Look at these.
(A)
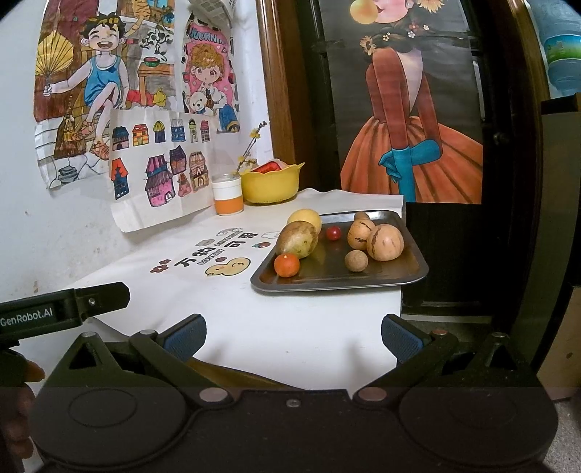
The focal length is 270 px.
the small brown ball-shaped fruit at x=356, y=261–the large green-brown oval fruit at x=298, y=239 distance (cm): 8.8
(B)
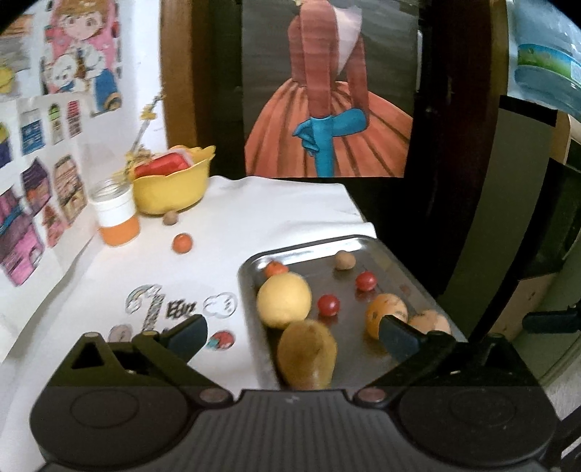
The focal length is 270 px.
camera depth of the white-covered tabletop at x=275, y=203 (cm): 53.9
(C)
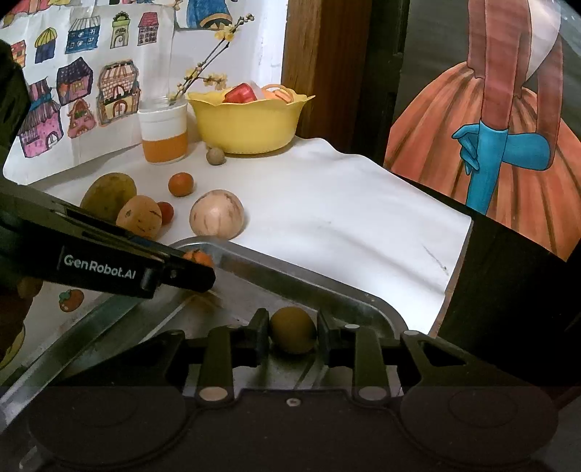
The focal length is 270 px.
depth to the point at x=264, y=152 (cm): 44.6
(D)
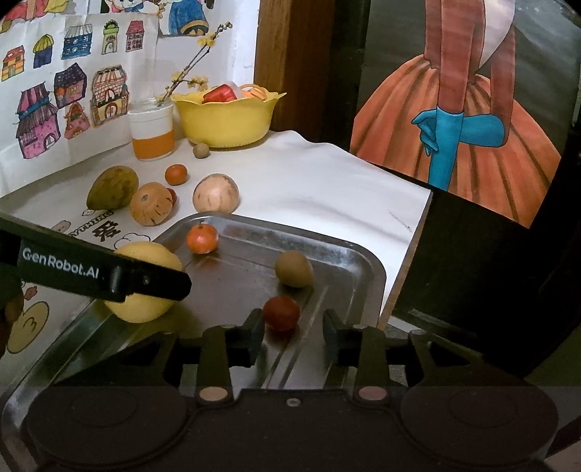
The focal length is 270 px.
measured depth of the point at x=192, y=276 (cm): 21.6
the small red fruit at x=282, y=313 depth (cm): 16.7
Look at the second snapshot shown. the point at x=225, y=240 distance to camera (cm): 42.7
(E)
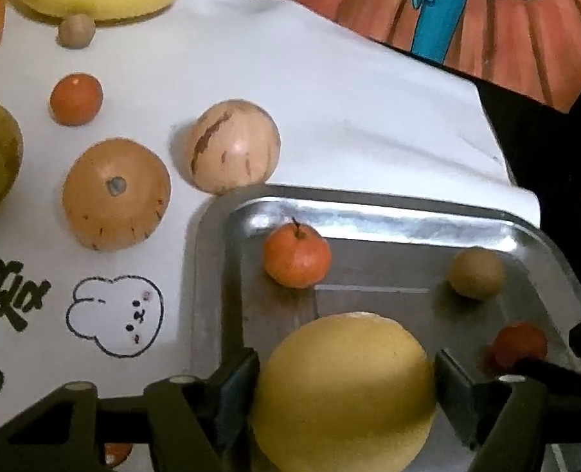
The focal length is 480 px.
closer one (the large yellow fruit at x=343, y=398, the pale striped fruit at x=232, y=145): large yellow fruit
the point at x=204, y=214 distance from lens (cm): 22.1
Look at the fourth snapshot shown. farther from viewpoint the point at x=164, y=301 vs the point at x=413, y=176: point at x=413, y=176
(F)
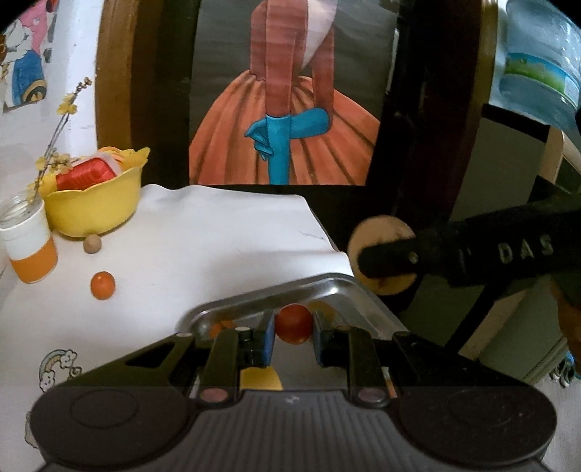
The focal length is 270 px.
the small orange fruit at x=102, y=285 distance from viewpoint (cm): 24.3
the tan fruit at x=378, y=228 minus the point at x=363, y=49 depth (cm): -47.4
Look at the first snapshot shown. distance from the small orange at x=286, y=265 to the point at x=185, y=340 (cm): 23.3
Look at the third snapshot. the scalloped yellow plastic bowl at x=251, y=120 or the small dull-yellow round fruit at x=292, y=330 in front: small dull-yellow round fruit
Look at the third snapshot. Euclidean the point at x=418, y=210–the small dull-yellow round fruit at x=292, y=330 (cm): 27.6
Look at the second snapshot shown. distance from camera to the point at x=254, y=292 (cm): 32.1
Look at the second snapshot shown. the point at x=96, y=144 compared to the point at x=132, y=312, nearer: point at x=132, y=312
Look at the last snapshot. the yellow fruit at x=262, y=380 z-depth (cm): 16.4
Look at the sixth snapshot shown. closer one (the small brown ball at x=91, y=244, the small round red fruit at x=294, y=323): small round red fruit
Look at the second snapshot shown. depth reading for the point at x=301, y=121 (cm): 79.8
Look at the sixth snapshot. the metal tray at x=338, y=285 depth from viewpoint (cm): 30.4
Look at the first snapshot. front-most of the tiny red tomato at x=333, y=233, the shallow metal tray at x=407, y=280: shallow metal tray
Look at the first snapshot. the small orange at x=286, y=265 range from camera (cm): 33.4
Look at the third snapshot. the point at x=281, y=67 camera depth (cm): 48.0
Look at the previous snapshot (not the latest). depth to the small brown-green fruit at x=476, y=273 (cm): 21.7
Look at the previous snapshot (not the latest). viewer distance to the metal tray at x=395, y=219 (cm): 24.8
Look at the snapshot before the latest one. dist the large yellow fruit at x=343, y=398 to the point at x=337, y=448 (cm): 1.4
